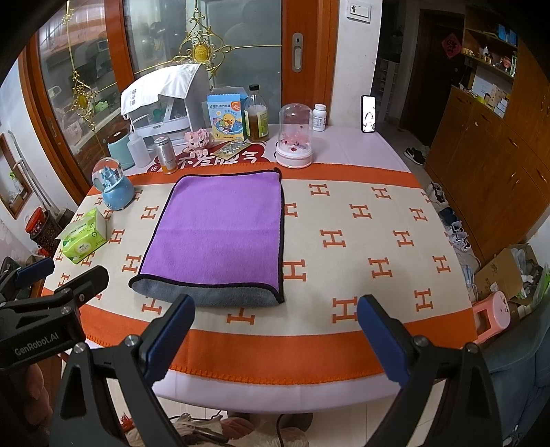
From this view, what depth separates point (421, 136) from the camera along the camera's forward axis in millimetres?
2264

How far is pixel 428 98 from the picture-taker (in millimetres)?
1833

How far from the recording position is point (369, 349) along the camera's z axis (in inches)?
11.25

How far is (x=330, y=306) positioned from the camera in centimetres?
33.7

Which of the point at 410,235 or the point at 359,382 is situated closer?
the point at 359,382

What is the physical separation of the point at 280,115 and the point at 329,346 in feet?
1.708

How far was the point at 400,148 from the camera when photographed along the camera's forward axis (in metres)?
2.127

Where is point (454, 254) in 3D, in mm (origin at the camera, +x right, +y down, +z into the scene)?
(449, 46, 385)

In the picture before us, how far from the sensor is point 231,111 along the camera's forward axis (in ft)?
1.910

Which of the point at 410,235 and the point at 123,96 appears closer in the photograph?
the point at 410,235

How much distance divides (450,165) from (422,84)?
1.565 metres

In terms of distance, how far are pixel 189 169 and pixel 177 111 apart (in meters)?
0.238

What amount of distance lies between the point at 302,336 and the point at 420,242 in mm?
346

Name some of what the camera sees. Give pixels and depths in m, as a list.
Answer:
- purple towel (220, 230): 0.429 m

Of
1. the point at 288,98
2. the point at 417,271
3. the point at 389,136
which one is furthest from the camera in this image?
the point at 389,136

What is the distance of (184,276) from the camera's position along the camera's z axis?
1.200 feet

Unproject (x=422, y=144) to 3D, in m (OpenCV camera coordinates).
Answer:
(2.095, -1.310, 2.252)

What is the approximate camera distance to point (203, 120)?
0.680m
